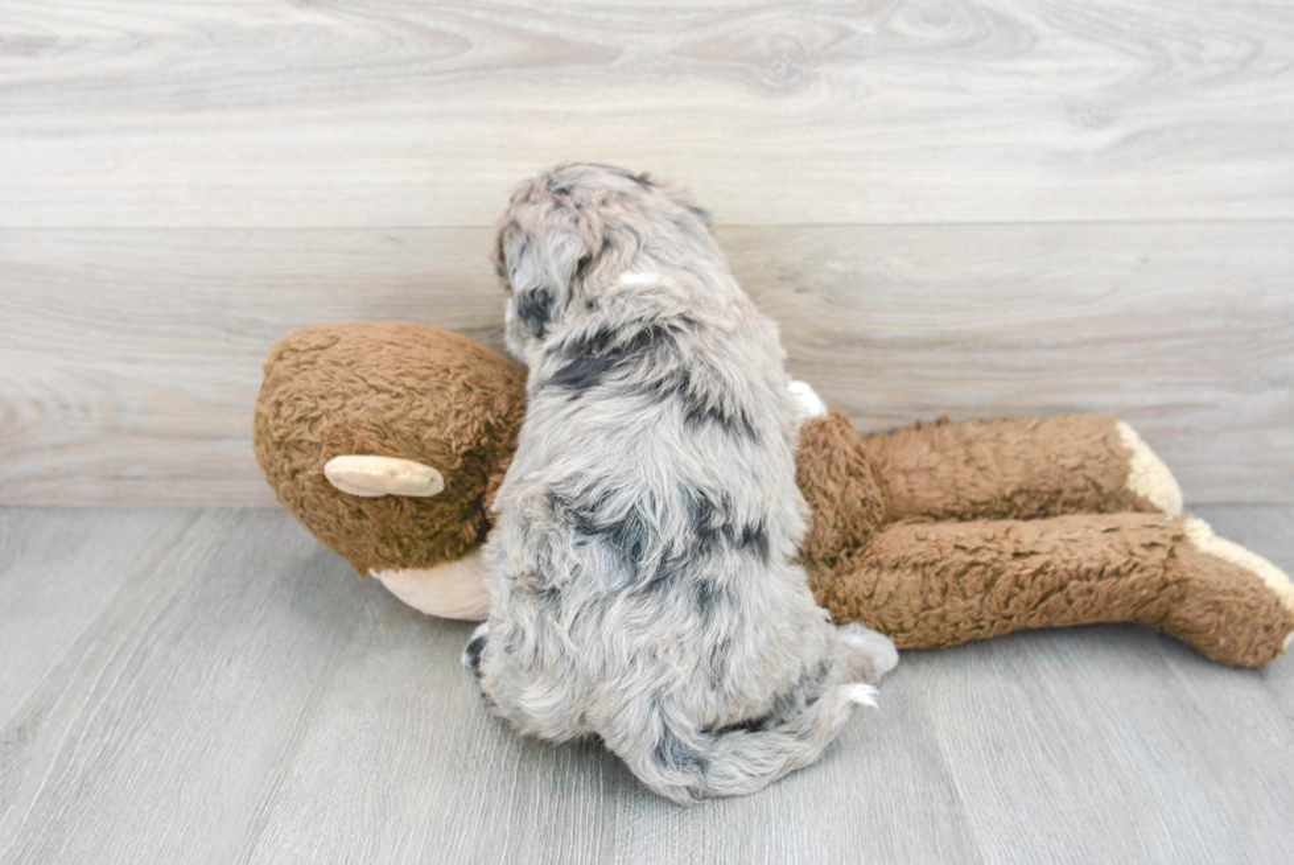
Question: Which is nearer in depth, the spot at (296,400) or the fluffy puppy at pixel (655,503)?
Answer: The fluffy puppy at pixel (655,503).

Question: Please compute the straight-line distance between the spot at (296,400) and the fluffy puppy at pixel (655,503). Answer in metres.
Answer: ~0.208 meters.

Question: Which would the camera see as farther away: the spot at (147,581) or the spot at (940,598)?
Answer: The spot at (147,581).

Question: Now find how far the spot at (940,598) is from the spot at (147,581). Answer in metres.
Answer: ~0.480 meters.

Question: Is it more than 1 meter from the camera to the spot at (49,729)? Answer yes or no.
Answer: No.

